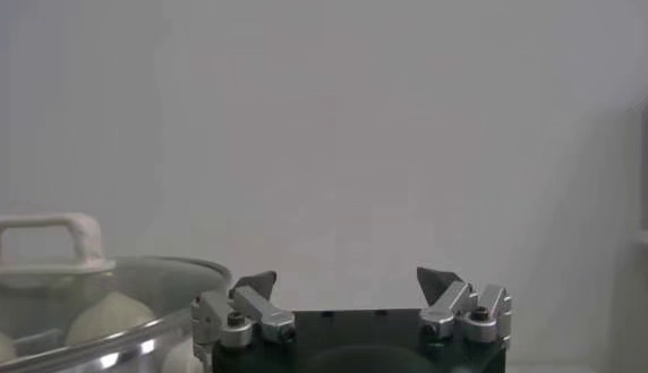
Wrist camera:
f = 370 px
Compute the norm of the vector from the surface at x=426, y=87 to the surface at x=552, y=17. I need it in cm.
Approximately 22.5 centimeters
How far apart, point to point, are the surface at x=245, y=184 and the surface at x=244, y=221, in cm?
Approximately 6.1 centimeters
Can you measure the surface at x=107, y=220 to the surface at x=610, y=158, in cm?
Approximately 81.6 centimeters
what is distance of the surface at x=552, y=17 to the camera
I need it in cm.
Approximately 57.2 centimeters
